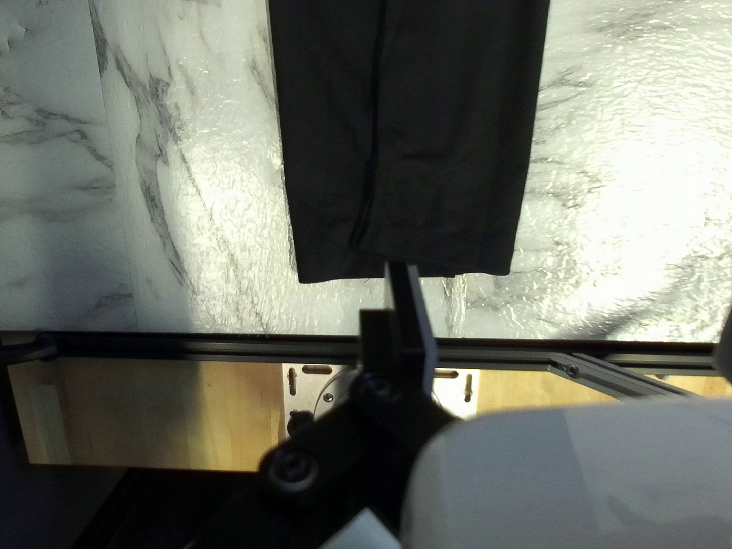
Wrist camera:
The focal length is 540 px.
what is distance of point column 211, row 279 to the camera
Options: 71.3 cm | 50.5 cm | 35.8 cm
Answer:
50.5 cm
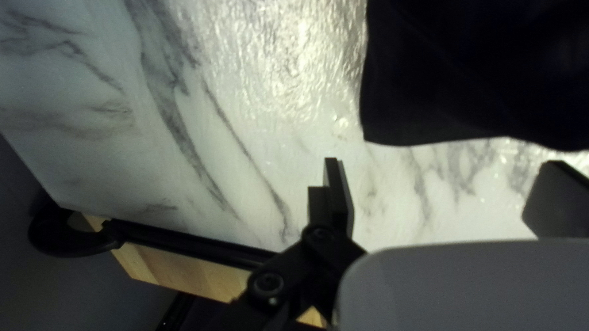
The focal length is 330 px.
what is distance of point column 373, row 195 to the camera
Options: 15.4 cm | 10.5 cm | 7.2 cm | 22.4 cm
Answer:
22.4 cm
